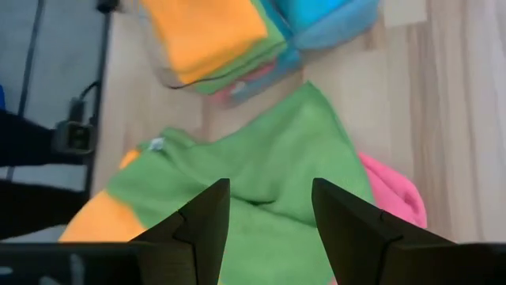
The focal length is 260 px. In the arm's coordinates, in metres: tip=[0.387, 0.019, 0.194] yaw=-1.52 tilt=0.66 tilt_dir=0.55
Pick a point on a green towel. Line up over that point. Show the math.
Green towel: at (290, 149)
Where the gripper would land: (320, 194)
Offset right in the picture ~ -0.025 m
Offset up in the picture ~ 0.046 m
Picture right, in the arm's axes = (cos(yaw), sin(yaw)) = (cos(-1.52), sin(-1.52)) = (0.051, -0.999)
Picture up, in the arm's axes = (-sin(yaw), cos(yaw)) = (0.999, 0.051)
Move = offset right * picture right + offset up * picture up = -0.025 * (0.051, -0.999) + 0.046 * (0.999, 0.051) = (0.045, 0.027) m
New position = tip + move = (0.387, 0.019) + (0.045, 0.027) = (0.432, 0.046) m
Distance to move = sqrt(0.045**2 + 0.027**2) = 0.052 m
Lined up already (within 0.02 m)? 0.052 >= 0.02, so no
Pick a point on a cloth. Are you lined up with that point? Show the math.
Cloth: at (208, 30)
Where the gripper would land: (320, 194)
Offset right in the picture ~ -0.080 m
Offset up in the picture ~ 0.146 m
Picture right, in the arm's axes = (cos(yaw), sin(yaw)) = (cos(-1.52), sin(-1.52)) = (0.051, -0.999)
Picture up, in the arm's axes = (-sin(yaw), cos(yaw)) = (0.999, 0.051)
Move = offset right * picture right + offset up * picture up = -0.080 * (0.051, -0.999) + 0.146 * (0.999, 0.051) = (0.142, 0.087) m
New position = tip + move = (0.387, 0.019) + (0.142, 0.087) = (0.529, 0.106) m
Distance to move = sqrt(0.142**2 + 0.087**2) = 0.167 m
Lined up (within 0.02 m)? 0.167 >= 0.02, so no
